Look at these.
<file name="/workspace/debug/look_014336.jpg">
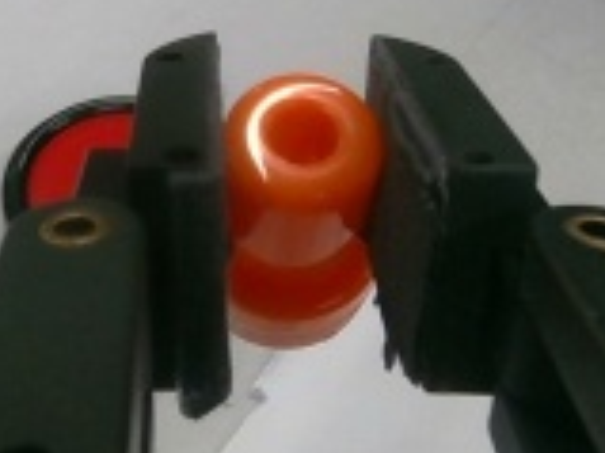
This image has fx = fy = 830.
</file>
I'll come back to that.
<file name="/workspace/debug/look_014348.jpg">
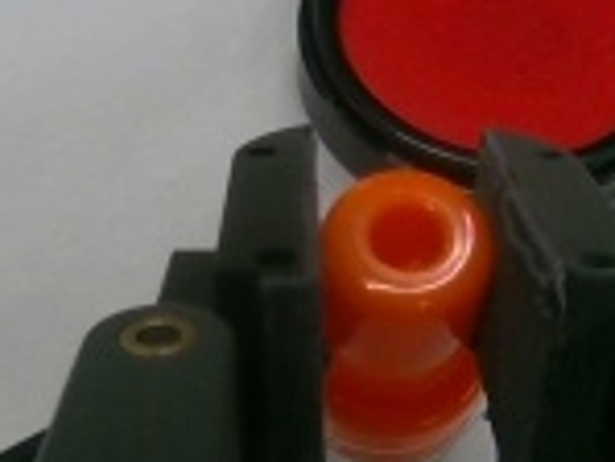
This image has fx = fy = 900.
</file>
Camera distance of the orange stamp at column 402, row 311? 9.6 centimetres
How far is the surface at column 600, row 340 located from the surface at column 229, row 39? 10.8 centimetres
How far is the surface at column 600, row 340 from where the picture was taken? 8.0 centimetres
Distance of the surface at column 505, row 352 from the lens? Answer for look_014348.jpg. 9.3 centimetres
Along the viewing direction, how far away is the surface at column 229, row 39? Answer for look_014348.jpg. 16.9 centimetres
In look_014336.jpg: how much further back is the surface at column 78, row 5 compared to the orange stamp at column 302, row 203 18.2 centimetres
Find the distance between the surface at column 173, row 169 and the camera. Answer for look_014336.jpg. 7.9 centimetres
